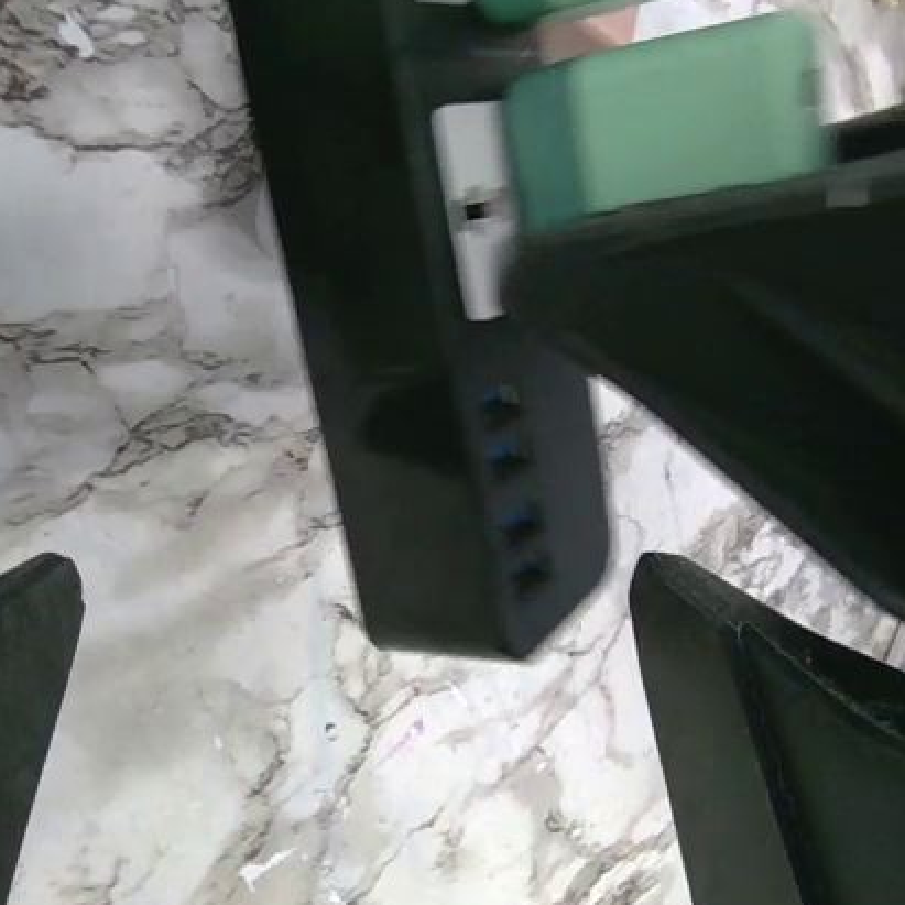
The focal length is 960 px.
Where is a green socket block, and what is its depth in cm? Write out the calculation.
Position in the image: (672, 115)
Edge pixels: (509, 154), (817, 88)
Size in the image = √((817 - 509)² + (154 - 88)²) = 315 px
Actual size ≈ 4.7 cm
Depth = focal length × actual size / size in the image = 960 × 4.7 / 315 = 14.3 cm
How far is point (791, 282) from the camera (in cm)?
12.9
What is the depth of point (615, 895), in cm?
41.6
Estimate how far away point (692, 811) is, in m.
0.12
